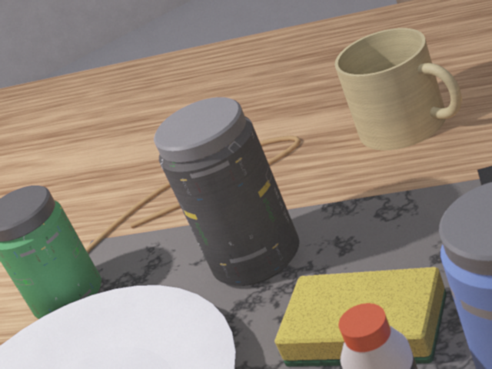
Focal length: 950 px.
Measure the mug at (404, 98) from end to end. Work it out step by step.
Real size ≈ 12.0 cm
Opposite edges: (381, 30), (419, 142)
Apparent size = sqrt((419 - 381)^2 + (142 - 30)^2) = 118 px
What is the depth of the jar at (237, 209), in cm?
79.7
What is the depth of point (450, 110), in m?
0.874
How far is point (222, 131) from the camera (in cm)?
73.7
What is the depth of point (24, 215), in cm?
81.6
